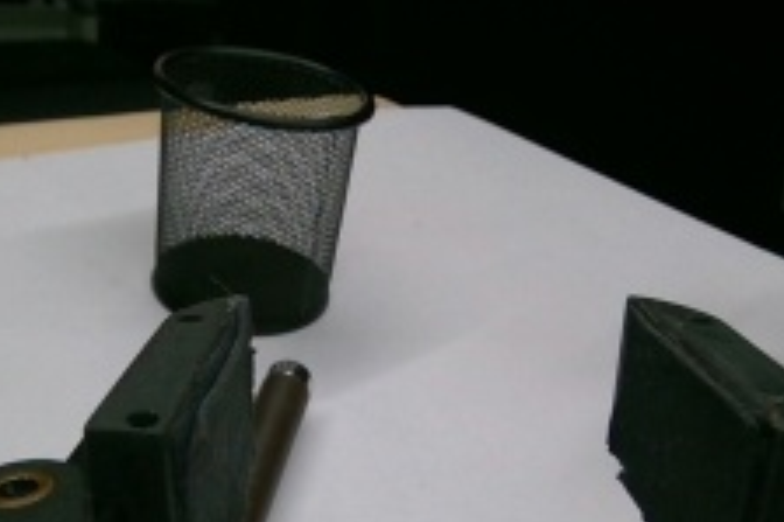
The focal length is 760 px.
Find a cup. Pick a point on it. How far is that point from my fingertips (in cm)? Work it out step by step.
Where the fingertips would meet: at (453, 408), depth ≈ 11.4 cm
Cup: at (267, 159), depth ≈ 28.7 cm
Forward = object depth − fingertip depth = 28.7 − 11.4 = 17.3 cm
Right of the fingertips ≈ -5.5 cm
Down from the fingertips ≈ -8.3 cm
Distance = √(forward² + right² + down²) = √(17.3² + (-5.5)² + (-8.3)²) = 20.0 cm
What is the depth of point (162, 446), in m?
0.07
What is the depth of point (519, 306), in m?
0.41
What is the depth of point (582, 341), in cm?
39.1
